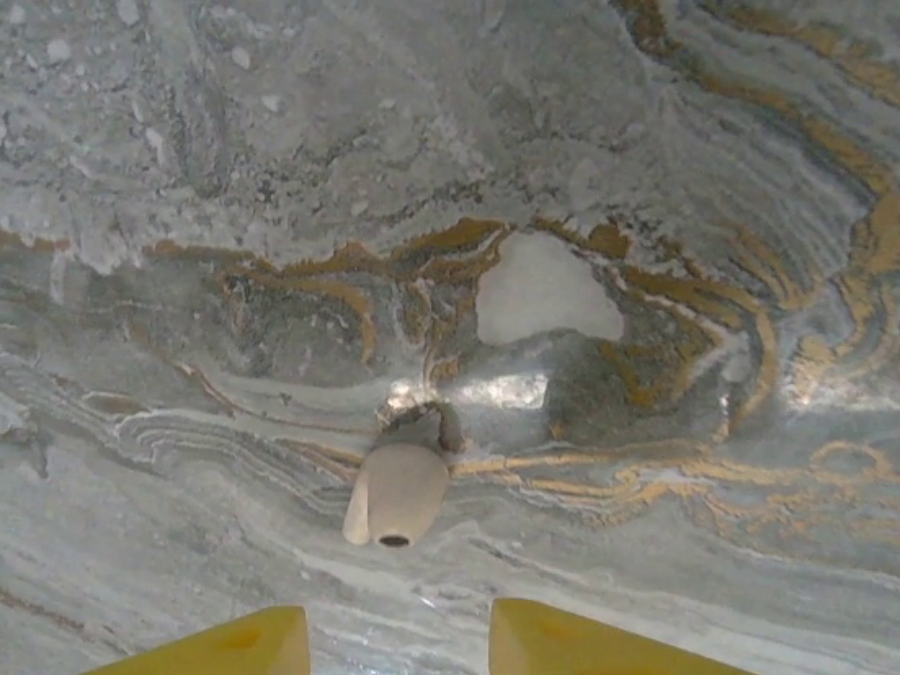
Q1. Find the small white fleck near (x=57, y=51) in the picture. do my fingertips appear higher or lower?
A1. lower

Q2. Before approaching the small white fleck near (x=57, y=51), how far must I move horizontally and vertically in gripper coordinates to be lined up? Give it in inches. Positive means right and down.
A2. -2.1, -3.0

